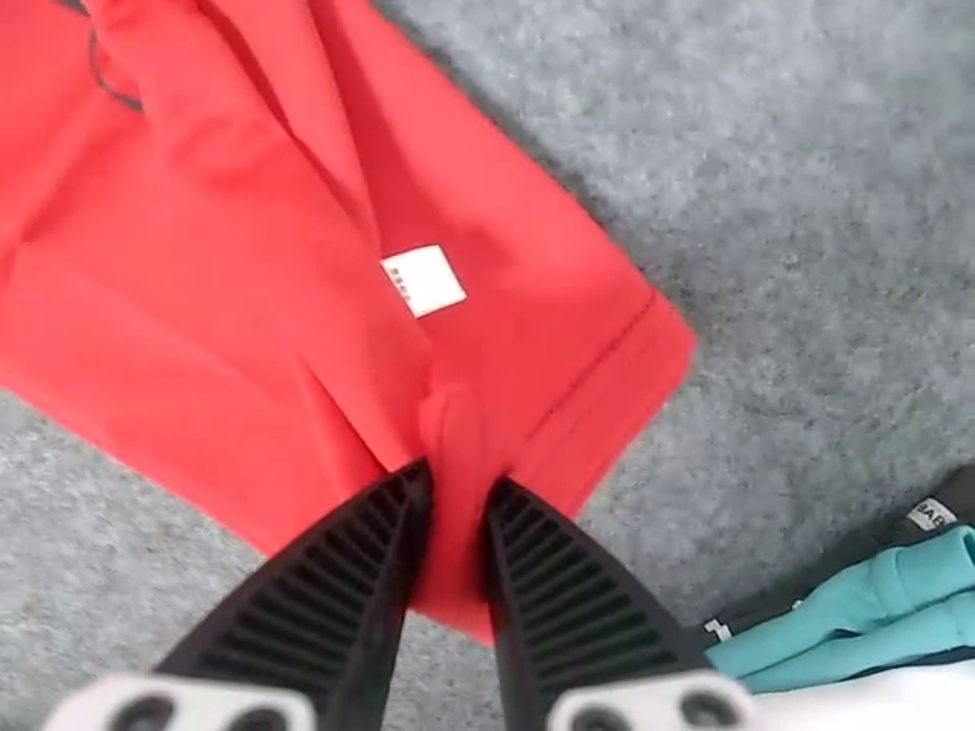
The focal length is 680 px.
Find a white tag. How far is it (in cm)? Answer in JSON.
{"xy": [422, 279], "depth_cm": 18.0}
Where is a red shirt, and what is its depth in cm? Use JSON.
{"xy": [229, 305], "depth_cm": 18.3}
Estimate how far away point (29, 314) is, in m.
0.182
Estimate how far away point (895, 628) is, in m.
0.195
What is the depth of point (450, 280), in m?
0.181
